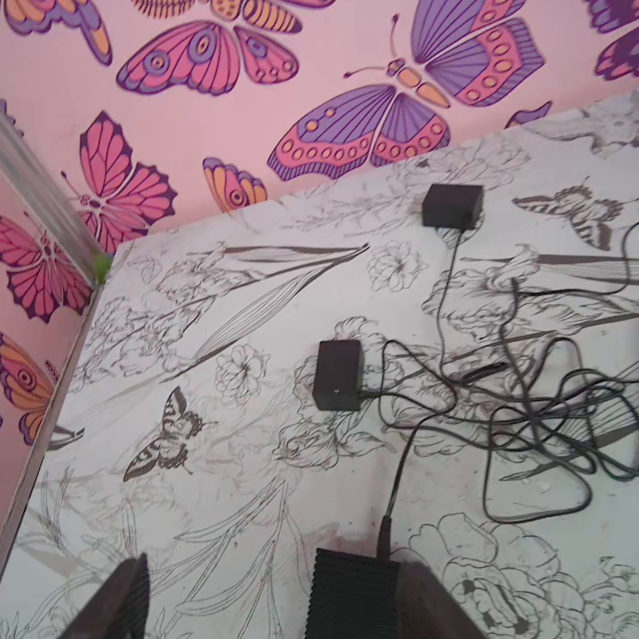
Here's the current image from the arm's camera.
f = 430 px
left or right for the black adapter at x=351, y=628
right

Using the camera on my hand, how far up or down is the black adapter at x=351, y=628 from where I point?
14.6 cm down

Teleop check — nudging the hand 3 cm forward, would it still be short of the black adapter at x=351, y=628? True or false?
true

